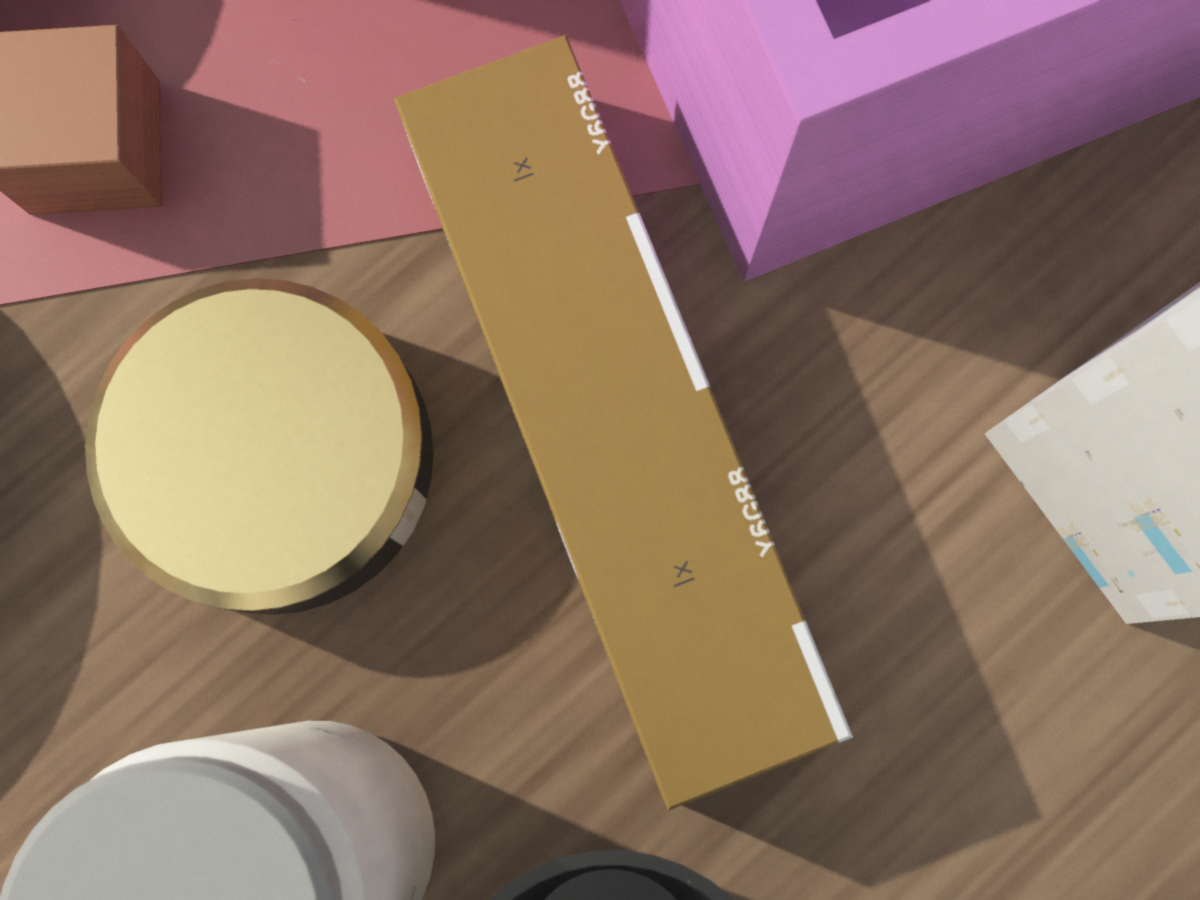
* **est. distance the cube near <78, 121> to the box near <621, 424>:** 6.3 in
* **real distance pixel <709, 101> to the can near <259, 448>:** 5.5 in
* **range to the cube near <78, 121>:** 14.7 in
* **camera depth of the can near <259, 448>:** 14.3 in
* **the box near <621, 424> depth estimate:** 14.1 in
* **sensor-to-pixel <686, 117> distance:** 15.4 in
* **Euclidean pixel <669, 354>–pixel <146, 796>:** 6.6 in
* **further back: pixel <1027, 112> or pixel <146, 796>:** pixel <1027, 112>
